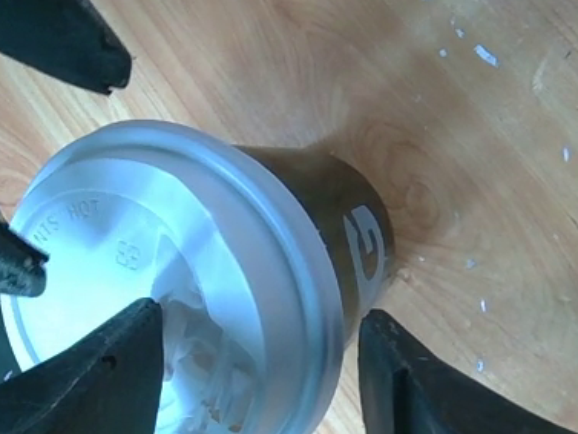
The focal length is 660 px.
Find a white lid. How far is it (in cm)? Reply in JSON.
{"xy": [164, 221], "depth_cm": 13.8}
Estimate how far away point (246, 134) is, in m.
0.245
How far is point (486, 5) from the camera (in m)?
0.198
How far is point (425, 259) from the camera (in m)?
0.223
